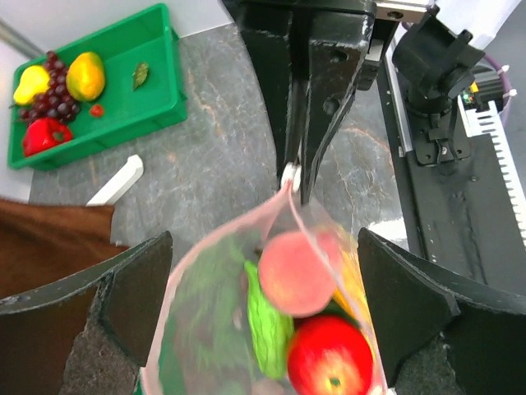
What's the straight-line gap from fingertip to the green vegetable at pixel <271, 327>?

The distance from the fingertips to the green vegetable at pixel <271, 327> is 19.8 centimetres.

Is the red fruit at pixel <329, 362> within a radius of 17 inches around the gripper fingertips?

yes

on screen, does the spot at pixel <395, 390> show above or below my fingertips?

In the image, the spot at pixel <395, 390> is below the fingertips.

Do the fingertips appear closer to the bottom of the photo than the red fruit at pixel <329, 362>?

No.

